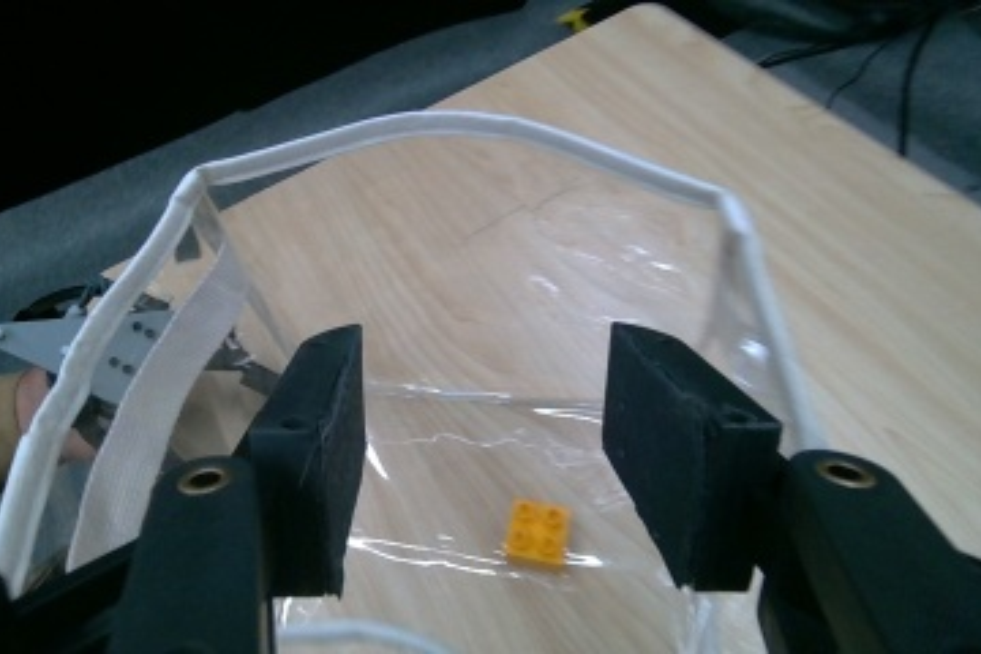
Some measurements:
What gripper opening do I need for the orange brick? 1.3 inches
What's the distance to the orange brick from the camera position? 12.7 inches
